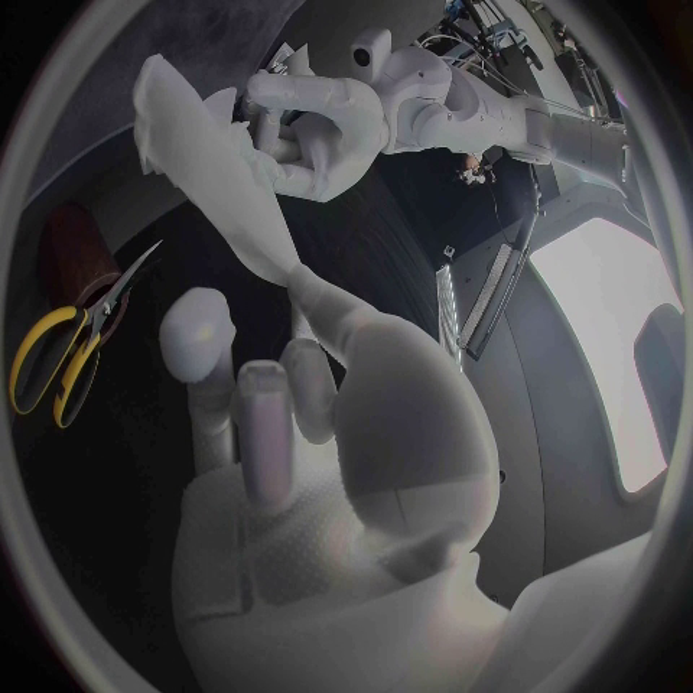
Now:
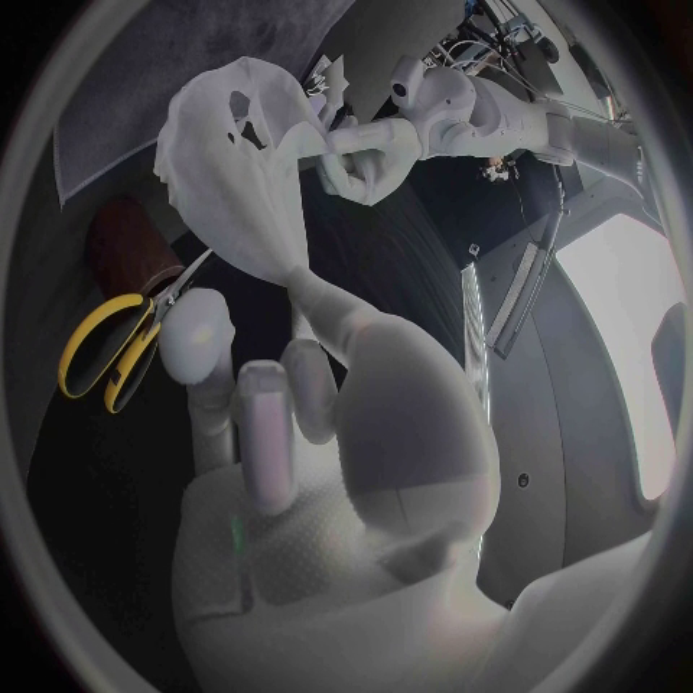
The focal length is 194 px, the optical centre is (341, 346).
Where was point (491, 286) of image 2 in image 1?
[465, 287]
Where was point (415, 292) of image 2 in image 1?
[388, 293]
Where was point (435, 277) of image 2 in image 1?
[409, 278]
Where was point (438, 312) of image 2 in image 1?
[411, 313]
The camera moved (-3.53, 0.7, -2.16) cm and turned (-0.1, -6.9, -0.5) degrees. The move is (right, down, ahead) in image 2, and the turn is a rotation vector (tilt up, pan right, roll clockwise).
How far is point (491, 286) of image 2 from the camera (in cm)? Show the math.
In image 1: (465, 287)
Lens distortion: too large to triangulate
Depth by eye ≈ 194.5 cm
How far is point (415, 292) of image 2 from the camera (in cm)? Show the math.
In image 1: (388, 293)
Lens distortion: too large to triangulate
Depth by eye ≈ 144.4 cm
